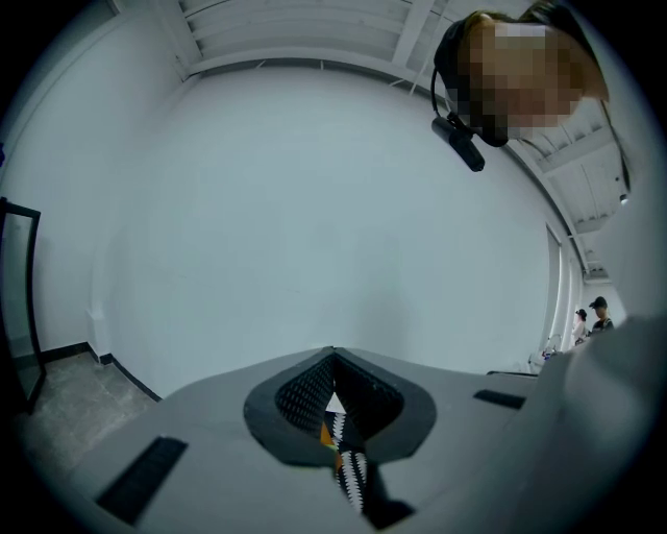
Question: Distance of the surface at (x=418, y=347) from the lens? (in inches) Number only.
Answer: 26.0

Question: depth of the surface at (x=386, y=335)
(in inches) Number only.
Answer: 25.6

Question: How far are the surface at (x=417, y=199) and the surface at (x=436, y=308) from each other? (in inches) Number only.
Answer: 21.9

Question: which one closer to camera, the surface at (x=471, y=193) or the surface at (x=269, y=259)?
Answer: surface at (x=269, y=259)

